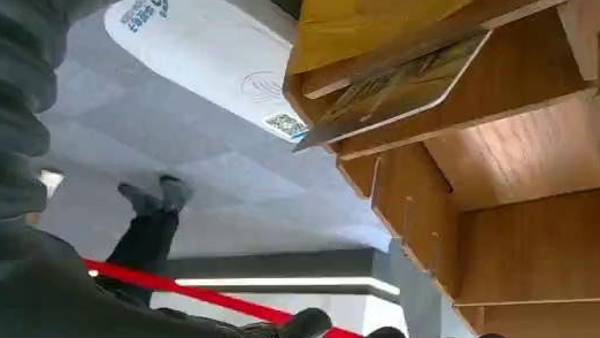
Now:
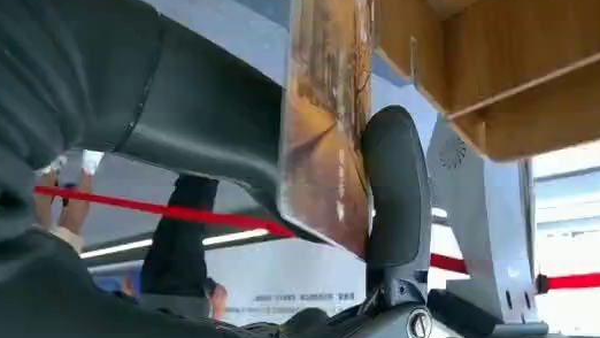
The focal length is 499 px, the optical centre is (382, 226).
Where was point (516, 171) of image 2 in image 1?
hidden
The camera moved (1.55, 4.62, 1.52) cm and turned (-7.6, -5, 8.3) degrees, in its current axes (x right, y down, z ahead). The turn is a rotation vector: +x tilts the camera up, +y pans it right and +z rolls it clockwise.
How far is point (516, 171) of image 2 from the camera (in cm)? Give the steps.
Match in image 1: hidden, so can't triangulate
Depth by eye ≈ 145.9 cm
